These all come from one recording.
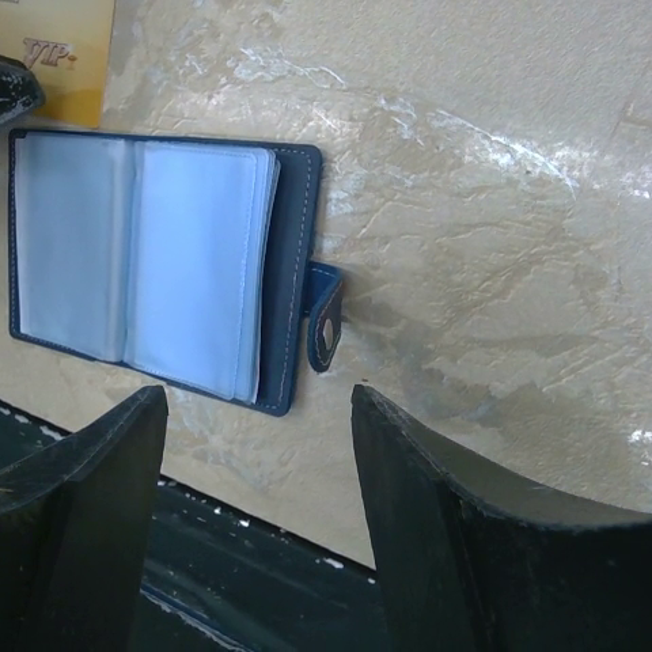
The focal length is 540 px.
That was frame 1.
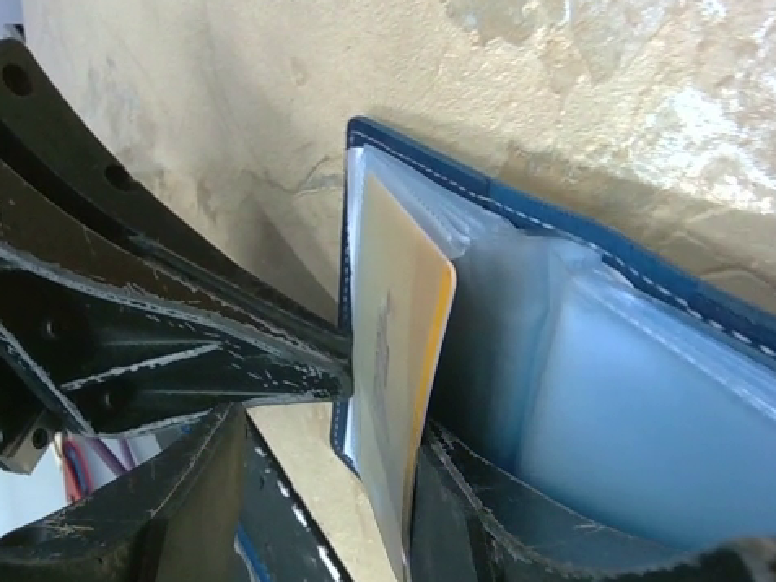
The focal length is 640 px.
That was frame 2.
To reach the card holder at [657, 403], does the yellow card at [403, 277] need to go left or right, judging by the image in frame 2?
right
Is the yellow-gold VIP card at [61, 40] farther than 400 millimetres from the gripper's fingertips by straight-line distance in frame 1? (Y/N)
N
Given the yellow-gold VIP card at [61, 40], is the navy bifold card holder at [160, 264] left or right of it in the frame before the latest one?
right
